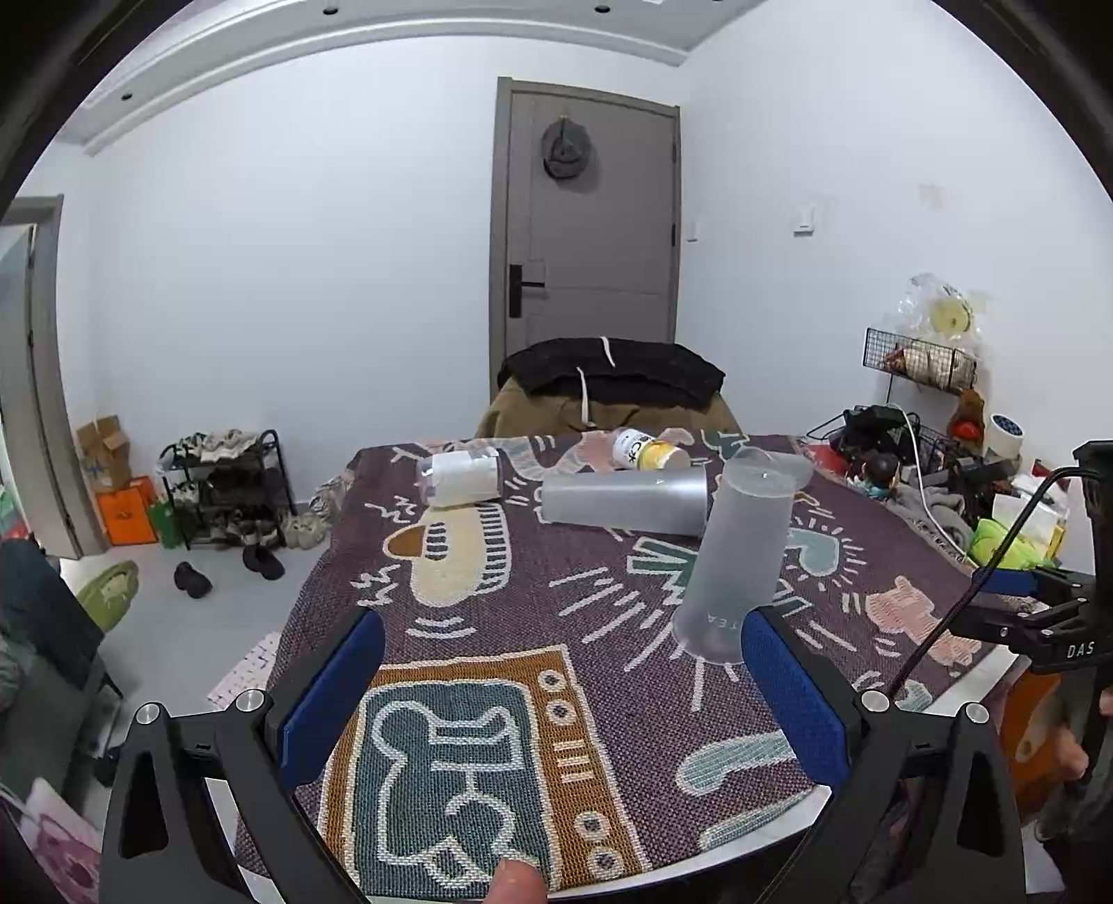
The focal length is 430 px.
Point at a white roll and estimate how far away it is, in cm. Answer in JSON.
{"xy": [459, 476], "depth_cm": 52.3}
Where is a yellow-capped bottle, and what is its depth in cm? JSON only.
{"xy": [643, 448], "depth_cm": 60.8}
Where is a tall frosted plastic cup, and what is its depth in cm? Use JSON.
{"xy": [739, 549], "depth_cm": 28.2}
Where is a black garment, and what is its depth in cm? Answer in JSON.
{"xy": [612, 379], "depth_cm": 92.4}
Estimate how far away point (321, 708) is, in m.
0.069
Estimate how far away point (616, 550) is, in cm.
46.7
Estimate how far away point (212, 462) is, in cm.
141.8
